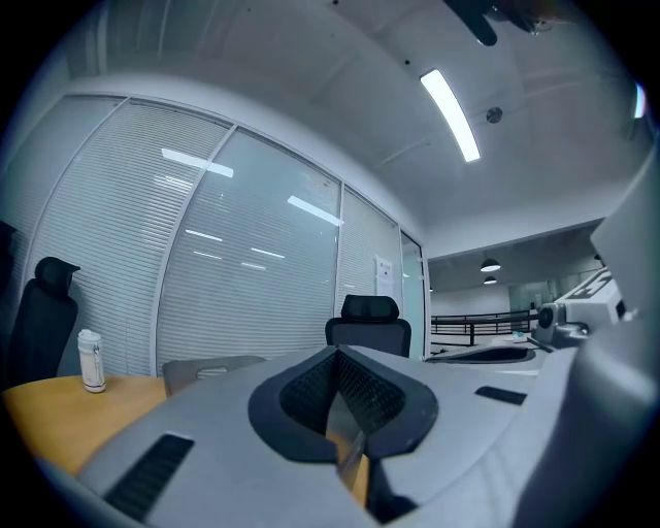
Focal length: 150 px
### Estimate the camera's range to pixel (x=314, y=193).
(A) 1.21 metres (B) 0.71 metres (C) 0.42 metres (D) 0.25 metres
A

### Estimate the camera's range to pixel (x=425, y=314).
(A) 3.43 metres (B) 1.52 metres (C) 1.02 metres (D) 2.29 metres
D

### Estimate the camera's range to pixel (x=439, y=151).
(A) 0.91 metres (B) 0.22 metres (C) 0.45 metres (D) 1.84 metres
D

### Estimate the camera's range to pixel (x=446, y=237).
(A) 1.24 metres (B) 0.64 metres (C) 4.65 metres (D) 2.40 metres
D

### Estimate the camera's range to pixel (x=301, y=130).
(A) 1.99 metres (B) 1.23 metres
B

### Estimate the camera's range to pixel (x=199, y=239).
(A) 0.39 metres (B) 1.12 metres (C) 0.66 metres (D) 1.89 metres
C

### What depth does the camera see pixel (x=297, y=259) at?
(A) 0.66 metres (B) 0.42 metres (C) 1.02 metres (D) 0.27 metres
C

